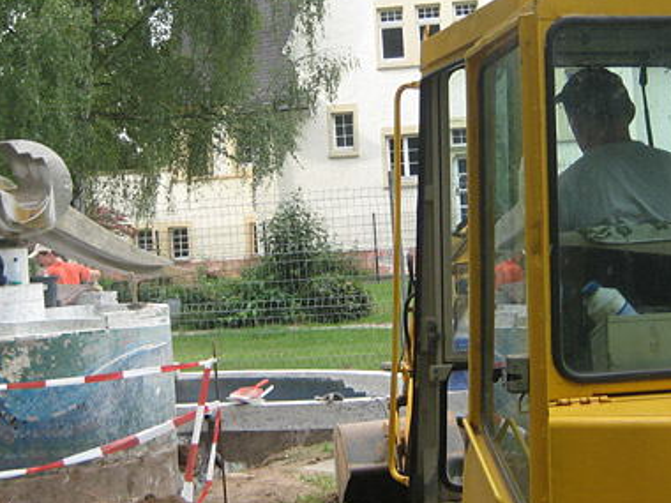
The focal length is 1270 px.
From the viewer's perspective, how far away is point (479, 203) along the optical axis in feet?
13.2

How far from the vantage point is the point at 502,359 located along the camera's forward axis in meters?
3.90

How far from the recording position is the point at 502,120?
3844 millimetres

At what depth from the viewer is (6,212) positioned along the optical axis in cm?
1061

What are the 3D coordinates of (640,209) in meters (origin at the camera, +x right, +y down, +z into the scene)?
(0.88, -0.12, 3.67)

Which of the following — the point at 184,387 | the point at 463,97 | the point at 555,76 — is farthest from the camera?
the point at 184,387

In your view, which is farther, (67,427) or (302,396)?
(302,396)

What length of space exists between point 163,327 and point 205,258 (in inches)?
195

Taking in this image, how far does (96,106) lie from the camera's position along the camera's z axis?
26.4 metres

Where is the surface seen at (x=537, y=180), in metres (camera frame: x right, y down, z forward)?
(0.55, -0.19, 3.45)

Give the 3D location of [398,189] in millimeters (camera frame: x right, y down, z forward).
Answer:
(253, -250, 5137)

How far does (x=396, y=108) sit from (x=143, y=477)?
6.28 m

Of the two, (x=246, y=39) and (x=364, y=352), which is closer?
(x=364, y=352)

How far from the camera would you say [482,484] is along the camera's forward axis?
3.81m

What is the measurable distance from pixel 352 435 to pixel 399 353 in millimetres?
2083

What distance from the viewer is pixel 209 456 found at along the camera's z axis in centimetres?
1133

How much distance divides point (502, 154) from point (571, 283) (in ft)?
1.82

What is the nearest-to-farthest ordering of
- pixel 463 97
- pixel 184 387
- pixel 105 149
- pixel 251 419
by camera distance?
pixel 463 97
pixel 251 419
pixel 184 387
pixel 105 149

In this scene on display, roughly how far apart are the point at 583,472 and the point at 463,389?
65.9 inches

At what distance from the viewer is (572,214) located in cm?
354

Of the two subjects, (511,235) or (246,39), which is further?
(246,39)

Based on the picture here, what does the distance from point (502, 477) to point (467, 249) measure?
90cm

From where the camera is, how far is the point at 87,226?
12646 millimetres
